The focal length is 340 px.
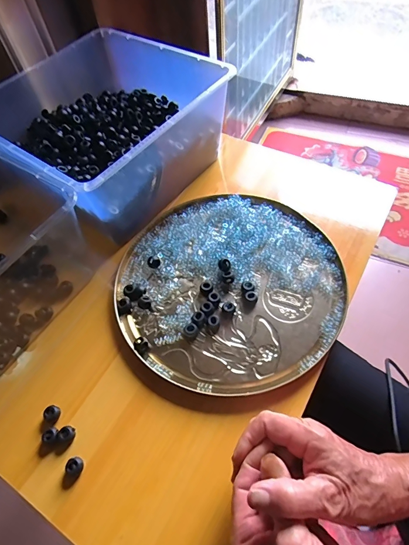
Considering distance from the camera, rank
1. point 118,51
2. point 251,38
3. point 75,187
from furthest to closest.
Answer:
1. point 251,38
2. point 118,51
3. point 75,187

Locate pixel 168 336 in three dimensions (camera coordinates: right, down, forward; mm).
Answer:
(-44, 78, 425)

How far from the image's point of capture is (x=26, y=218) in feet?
1.865

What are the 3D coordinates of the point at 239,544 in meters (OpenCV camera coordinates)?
(0.026, 0.201, 0.255)

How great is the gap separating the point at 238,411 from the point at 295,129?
134.1cm

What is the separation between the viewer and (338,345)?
0.463 meters

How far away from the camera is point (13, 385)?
0.412m

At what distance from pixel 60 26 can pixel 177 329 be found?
2.026ft

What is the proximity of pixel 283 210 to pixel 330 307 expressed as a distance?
0.162 m

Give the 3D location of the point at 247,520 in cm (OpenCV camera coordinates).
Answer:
(3.3, 19.0, 26.5)

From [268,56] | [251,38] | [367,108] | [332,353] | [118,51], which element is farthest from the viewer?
[367,108]

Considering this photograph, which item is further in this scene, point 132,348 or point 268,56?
point 268,56

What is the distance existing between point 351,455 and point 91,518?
252mm

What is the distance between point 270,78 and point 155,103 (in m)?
0.901

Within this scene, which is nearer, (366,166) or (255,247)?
(255,247)

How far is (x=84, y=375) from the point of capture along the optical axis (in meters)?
0.414

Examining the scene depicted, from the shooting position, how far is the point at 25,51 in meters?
0.587

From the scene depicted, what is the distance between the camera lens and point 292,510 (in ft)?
0.781

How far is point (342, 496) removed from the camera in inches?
9.83

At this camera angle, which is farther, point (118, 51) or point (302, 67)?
point (302, 67)

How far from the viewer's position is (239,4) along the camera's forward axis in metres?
0.860

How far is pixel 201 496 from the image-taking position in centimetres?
34.4

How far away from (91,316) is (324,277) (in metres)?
0.310
